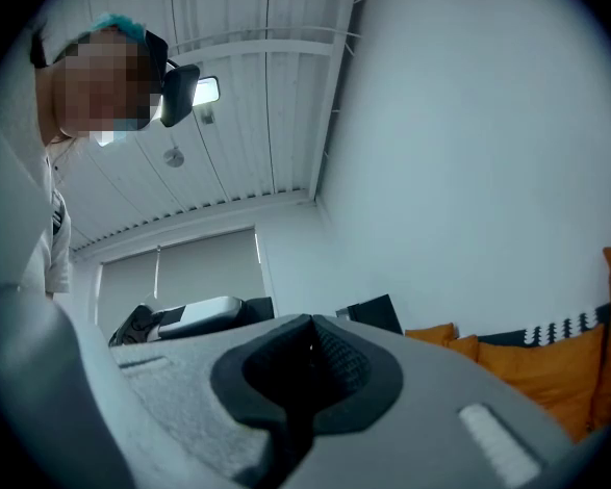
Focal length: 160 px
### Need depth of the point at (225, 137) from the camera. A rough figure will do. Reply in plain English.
The distance from the camera to the point at (225, 137) is 1.5 meters.

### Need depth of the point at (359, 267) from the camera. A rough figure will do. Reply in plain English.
The distance from the camera to the point at (359, 267) is 1.8 meters.

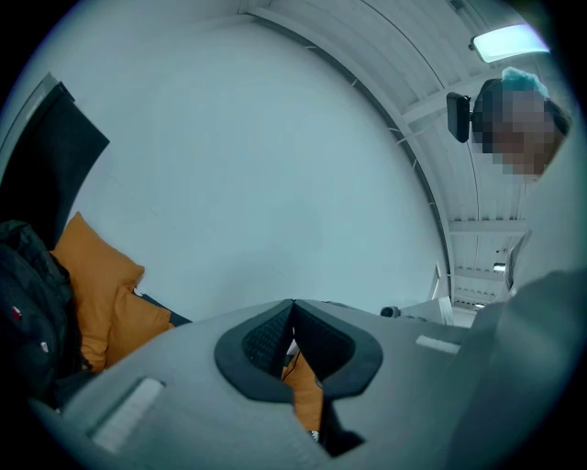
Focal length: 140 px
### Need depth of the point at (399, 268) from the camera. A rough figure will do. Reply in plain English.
The distance from the camera to the point at (399, 268) is 1.2 meters.

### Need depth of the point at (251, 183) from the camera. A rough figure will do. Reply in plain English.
The distance from the camera to the point at (251, 183) is 0.6 meters.

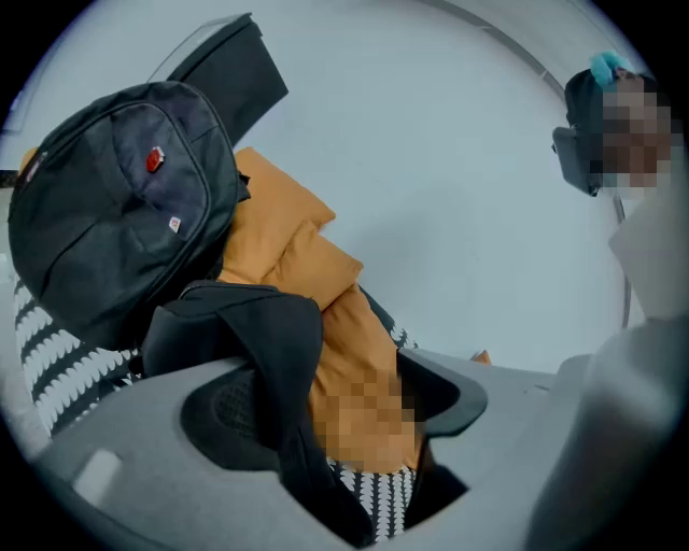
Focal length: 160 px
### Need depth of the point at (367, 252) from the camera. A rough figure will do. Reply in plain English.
The distance from the camera to the point at (367, 252) is 0.6 meters.

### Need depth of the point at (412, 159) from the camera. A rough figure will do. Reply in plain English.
The distance from the camera to the point at (412, 159) is 0.5 meters.

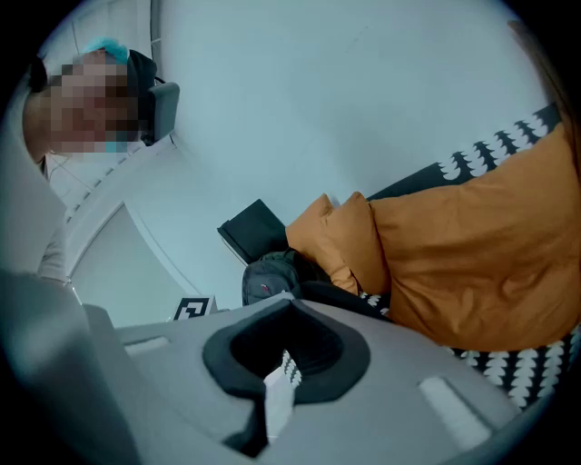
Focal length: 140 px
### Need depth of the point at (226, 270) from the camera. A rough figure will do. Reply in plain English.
The distance from the camera to the point at (226, 270) is 1.5 meters.

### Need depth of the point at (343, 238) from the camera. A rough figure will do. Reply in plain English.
The distance from the camera to the point at (343, 238) is 0.5 meters.

